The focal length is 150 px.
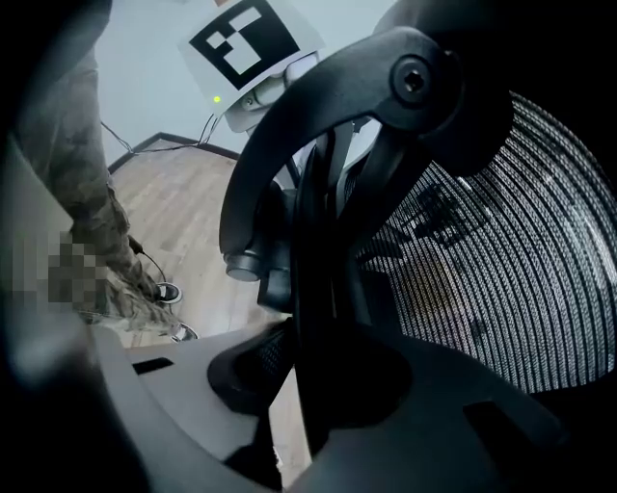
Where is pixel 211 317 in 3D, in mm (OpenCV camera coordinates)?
(-539, 389, 661)

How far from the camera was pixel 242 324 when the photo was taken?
0.72 meters

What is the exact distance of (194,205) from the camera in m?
0.92

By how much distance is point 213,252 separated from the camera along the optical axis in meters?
0.84

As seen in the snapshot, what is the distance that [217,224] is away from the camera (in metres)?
0.95

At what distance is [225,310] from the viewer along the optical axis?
2.344 feet

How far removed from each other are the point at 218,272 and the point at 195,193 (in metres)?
0.73

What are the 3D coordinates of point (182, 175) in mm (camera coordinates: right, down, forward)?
(-1141, -632, 980)

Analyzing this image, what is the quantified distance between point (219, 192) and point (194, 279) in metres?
0.78

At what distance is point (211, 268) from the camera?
788 mm

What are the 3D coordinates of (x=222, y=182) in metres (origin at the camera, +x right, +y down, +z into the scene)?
(-0.809, -0.588, 1.160)

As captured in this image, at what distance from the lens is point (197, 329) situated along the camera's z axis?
1.942 ft

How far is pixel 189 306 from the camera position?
0.63 metres

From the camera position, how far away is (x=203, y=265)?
2.534 feet

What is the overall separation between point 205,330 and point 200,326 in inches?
1.47

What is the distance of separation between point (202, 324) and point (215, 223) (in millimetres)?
676
